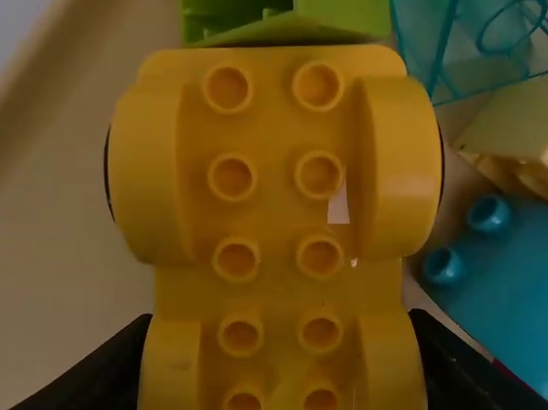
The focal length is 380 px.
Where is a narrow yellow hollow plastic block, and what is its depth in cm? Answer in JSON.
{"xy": [281, 328], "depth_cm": 7.3}
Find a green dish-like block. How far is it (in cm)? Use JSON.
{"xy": [237, 1], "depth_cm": 7.3}
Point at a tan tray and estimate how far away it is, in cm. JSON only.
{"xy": [51, 284], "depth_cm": 9.8}
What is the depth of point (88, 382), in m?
0.061
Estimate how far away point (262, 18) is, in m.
0.071
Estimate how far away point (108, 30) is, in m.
0.088
